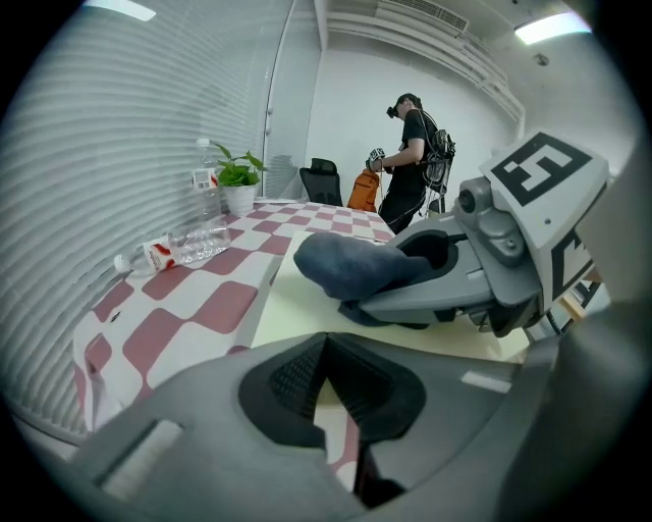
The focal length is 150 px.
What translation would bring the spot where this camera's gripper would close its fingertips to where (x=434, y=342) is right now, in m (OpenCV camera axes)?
(0.091, 0.023, 0.002)

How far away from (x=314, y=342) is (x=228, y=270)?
0.716 feet

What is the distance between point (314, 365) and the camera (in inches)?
3.33

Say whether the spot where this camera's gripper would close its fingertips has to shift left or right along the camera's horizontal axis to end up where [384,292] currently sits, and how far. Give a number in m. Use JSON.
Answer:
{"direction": "right", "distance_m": 0.038}

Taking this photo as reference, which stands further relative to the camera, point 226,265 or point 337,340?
point 226,265

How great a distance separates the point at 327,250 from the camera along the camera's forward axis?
114mm

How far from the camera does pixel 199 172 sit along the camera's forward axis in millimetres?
275

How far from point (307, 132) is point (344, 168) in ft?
2.05

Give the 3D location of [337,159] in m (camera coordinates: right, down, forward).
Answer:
(0.152, -1.205, 1.689)

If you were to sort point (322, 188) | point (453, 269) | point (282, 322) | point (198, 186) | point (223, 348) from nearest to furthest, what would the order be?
1. point (453, 269)
2. point (282, 322)
3. point (223, 348)
4. point (198, 186)
5. point (322, 188)

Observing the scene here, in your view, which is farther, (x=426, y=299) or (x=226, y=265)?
(x=226, y=265)

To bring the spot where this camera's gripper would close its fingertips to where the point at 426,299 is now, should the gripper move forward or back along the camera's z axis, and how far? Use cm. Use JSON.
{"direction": "back", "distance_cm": 2.2}

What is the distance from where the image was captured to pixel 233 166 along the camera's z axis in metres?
0.41

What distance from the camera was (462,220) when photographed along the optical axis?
99 mm

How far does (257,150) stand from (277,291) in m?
0.81

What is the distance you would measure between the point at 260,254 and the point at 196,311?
159 millimetres

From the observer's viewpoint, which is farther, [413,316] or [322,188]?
[322,188]

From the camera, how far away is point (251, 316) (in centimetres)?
17.6

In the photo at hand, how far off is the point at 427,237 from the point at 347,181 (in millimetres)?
1973

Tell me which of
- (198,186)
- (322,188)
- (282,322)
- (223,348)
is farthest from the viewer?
(322,188)

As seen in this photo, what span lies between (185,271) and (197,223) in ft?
0.75

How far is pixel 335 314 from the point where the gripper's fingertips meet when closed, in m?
0.02

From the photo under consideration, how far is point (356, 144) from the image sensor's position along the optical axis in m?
1.60

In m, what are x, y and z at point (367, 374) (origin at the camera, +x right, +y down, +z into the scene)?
(0.020, 0.056, 0.062)

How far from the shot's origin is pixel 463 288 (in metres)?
0.07

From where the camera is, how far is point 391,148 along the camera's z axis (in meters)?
1.62

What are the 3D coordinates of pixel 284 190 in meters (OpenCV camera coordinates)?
(-0.335, -0.562, 1.188)
